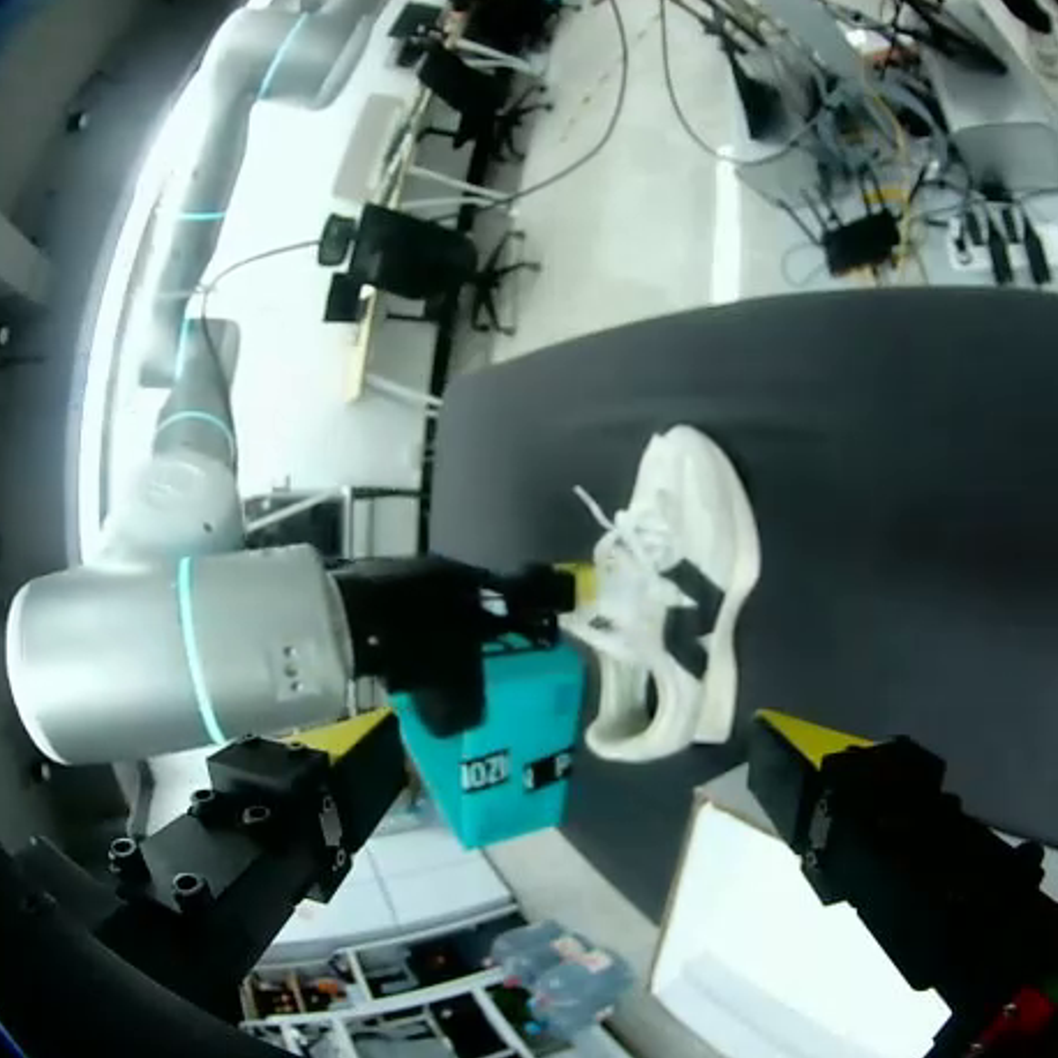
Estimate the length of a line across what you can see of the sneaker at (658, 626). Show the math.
Actual size ≈ 27.7 cm
Edge pixels: (645, 758), (679, 429)
Size in pixels = √((679 - 645)² + (758 - 429)²) = 331 px
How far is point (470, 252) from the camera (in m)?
2.128
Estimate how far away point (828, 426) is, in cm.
33.1
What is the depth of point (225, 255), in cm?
216.4
